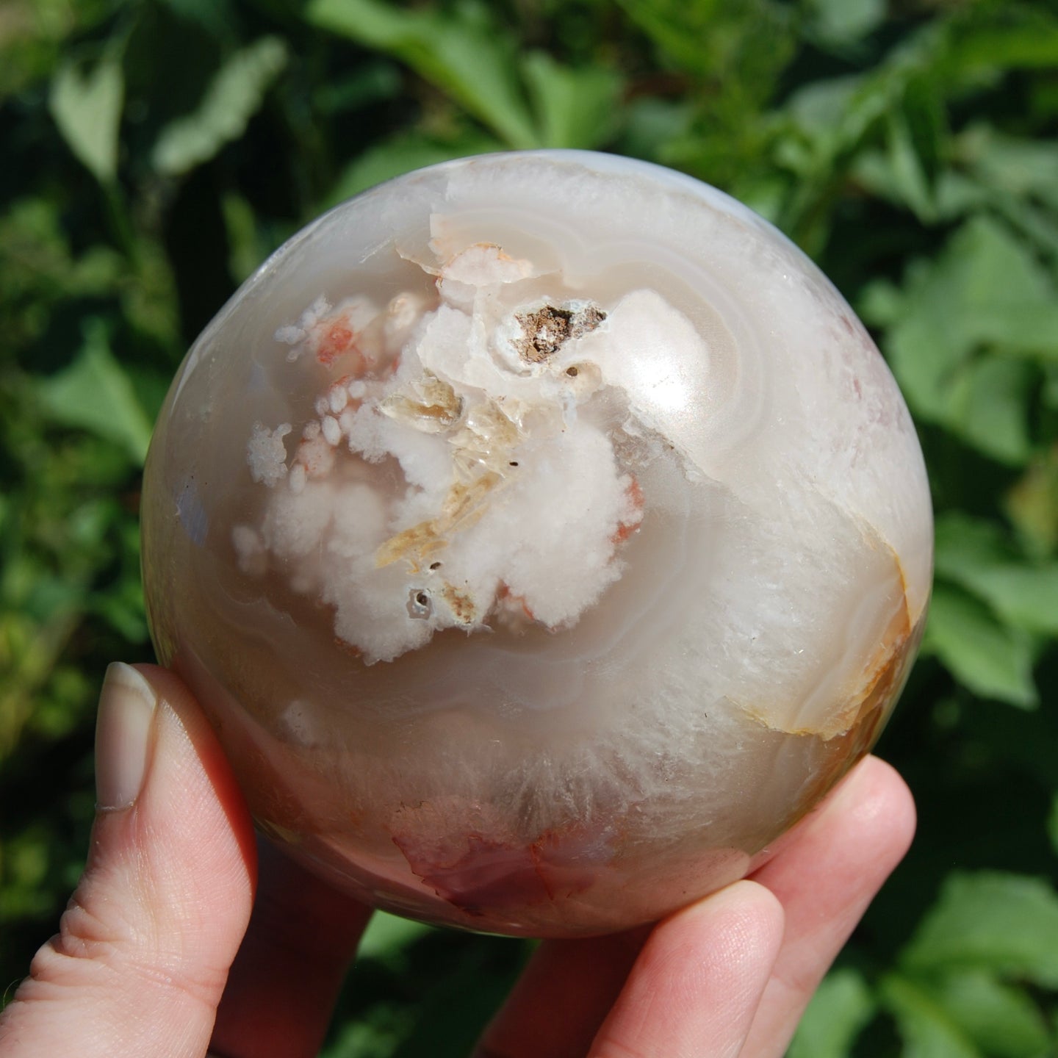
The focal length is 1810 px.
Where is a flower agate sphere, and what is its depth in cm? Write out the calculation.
Location: (534, 543)
Edge pixels: (355, 892), (719, 194)
Span in pixels = √((719 - 355)² + (892 - 194)²) = 787 px
True span ≈ 7.8 cm
Distance = focal length × true span / span in pixels = 1810 × 7.8 / 787 = 17.9 cm
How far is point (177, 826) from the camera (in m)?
0.192
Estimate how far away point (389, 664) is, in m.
0.174
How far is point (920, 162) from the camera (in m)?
0.253
